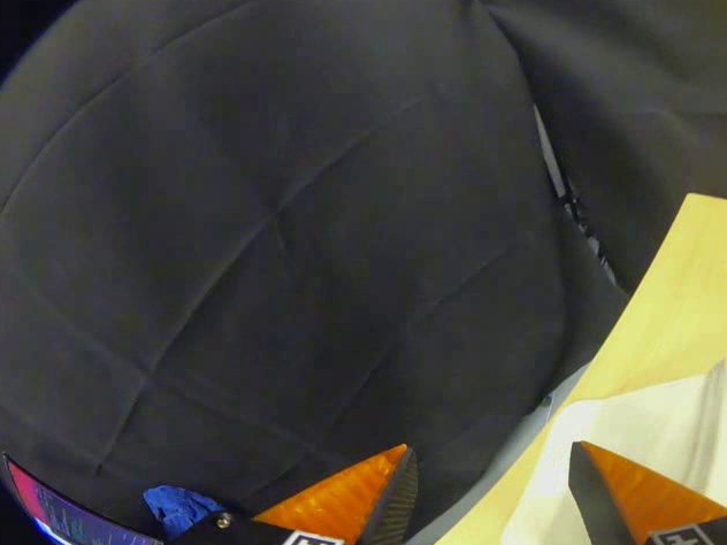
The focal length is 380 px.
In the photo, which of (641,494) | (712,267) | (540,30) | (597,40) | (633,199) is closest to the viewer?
(641,494)

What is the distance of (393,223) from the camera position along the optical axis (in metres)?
0.614

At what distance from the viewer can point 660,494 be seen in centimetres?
6.5

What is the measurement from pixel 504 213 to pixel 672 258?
0.332 metres

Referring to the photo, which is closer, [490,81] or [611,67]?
[611,67]

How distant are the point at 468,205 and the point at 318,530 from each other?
2.107 ft

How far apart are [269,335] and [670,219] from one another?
0.812 metres

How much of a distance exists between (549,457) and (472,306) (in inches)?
16.38

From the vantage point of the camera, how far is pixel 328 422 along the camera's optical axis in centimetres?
67.8

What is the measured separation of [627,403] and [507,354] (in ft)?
1.680

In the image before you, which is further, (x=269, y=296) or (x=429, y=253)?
(x=429, y=253)

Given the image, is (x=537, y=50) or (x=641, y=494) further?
(x=537, y=50)

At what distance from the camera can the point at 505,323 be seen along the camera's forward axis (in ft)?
2.527

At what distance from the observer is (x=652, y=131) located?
48.3 centimetres

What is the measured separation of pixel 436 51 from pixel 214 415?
2.555ft

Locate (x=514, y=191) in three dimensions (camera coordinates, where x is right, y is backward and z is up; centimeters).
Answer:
(28.1, -67.1, 18.5)

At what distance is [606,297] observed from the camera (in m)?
0.911

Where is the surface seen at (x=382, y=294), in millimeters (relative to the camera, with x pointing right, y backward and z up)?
(32, -648, -44)

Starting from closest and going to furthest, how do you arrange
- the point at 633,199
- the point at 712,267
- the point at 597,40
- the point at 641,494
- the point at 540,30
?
the point at 641,494
the point at 712,267
the point at 597,40
the point at 540,30
the point at 633,199

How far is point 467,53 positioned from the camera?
1.776ft

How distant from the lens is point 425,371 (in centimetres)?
73.6

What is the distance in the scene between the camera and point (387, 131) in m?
0.554

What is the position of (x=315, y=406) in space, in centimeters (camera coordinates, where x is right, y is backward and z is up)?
(-10.2, -65.6, -27.4)
